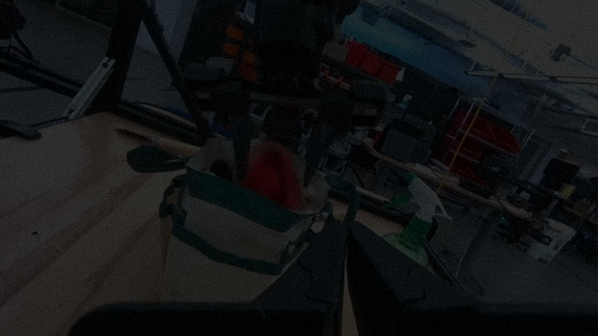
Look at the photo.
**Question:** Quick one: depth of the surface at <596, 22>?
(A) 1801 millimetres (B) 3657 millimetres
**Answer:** B

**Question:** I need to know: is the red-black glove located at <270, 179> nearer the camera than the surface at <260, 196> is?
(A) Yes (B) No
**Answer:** B

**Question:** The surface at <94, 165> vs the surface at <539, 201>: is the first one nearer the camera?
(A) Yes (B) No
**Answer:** A

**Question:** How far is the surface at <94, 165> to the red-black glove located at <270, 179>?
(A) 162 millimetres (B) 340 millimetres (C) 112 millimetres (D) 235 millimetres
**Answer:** B

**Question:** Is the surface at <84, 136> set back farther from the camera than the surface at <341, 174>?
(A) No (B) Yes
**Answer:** A

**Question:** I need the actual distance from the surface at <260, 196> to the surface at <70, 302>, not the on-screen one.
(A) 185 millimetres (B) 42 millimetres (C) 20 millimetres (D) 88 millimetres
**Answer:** A

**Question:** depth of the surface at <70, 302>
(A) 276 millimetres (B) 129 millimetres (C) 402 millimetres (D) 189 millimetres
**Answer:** A

